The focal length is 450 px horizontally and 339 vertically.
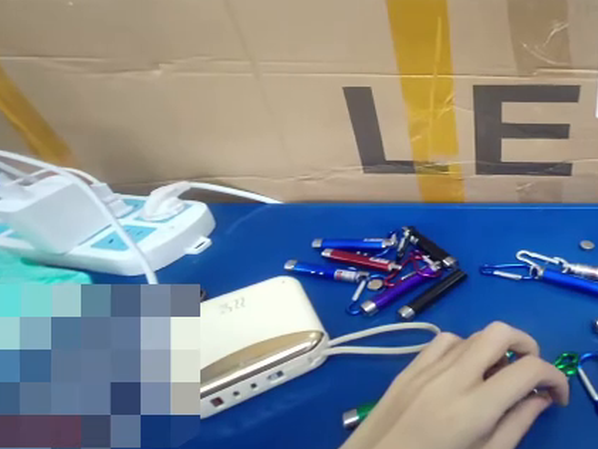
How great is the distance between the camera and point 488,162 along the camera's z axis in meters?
0.39

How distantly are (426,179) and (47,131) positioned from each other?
354 millimetres

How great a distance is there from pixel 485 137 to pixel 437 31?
0.13 meters

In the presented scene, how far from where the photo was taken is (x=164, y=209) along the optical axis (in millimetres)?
477

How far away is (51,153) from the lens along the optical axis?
54.3 cm

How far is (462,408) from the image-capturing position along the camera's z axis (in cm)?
20.9

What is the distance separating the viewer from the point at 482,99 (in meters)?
0.34

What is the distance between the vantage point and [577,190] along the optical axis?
0.38 m

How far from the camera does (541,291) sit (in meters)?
0.31

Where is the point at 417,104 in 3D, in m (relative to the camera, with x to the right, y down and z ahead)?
(0.093, -0.132, 0.364)

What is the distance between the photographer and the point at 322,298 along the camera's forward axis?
1.219 feet

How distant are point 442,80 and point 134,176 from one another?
0.34m

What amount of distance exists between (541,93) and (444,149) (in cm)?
11.3

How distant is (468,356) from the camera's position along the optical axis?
8.83 inches

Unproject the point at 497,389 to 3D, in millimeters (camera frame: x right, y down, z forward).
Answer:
(87, 99, 208)

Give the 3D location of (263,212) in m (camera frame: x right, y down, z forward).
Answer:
(-0.032, -0.017, 0.513)
